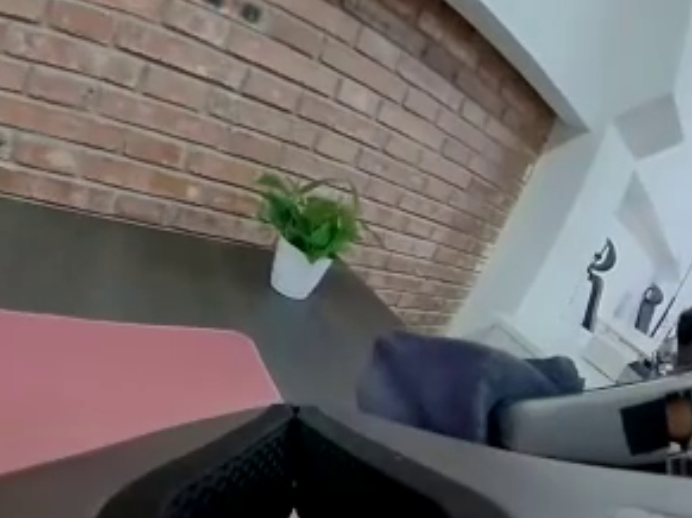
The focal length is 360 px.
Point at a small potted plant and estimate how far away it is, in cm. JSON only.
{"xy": [319, 229], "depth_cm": 62.4}
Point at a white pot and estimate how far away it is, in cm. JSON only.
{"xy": [293, 274], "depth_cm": 62.0}
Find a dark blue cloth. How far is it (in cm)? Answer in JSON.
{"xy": [436, 383], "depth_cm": 17.0}
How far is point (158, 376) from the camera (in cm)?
35.2
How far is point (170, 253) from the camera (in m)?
0.610
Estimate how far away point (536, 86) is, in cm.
87.4
